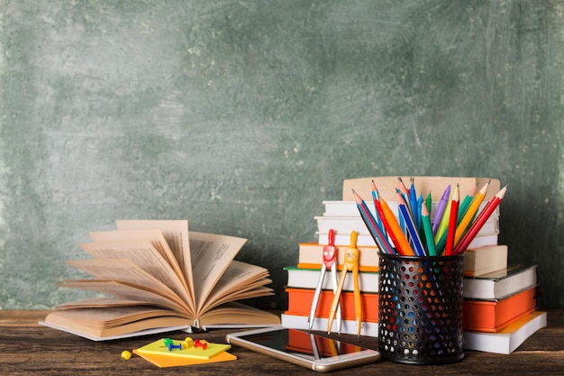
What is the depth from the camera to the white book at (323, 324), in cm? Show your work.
Edge pixels: (281, 319), (377, 330)
Real span parallel to the image plane ≈ 16.4 cm
Span in the image = √((377 − 281)² + (330 − 319)²) = 97 px
Focal length ≈ 640 px
Distance from the camera = focal length × real span ÷ span in the image = 640 × 16.4 ÷ 97 = 108.2 cm
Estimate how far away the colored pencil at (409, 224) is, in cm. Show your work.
Edge pixels: (397, 192), (421, 256)
Real span parallel to the image plane ≈ 9.4 cm
Span in the image = √((421 − 397)² + (256 − 192)²) = 68 px
Distance from the camera = focal length × real span ÷ span in the image = 640 × 9.4 ÷ 68 = 88.5 cm
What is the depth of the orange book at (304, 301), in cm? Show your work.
Edge pixels: (287, 302), (378, 308)
Real span parallel to the image plane ≈ 15.4 cm
Span in the image = √((378 − 287)² + (308 − 302)²) = 91 px
Distance from the camera = focal length × real span ÷ span in the image = 640 × 15.4 ÷ 91 = 108.3 cm
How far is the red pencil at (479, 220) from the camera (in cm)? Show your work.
Edge pixels: (506, 185), (456, 254)
Real span parallel to the image plane ≈ 12.1 cm
Span in the image = √((506 − 456)² + (254 − 185)²) = 85 px
Distance from the camera = focal length × real span ÷ span in the image = 640 × 12.1 ÷ 85 = 91.1 cm
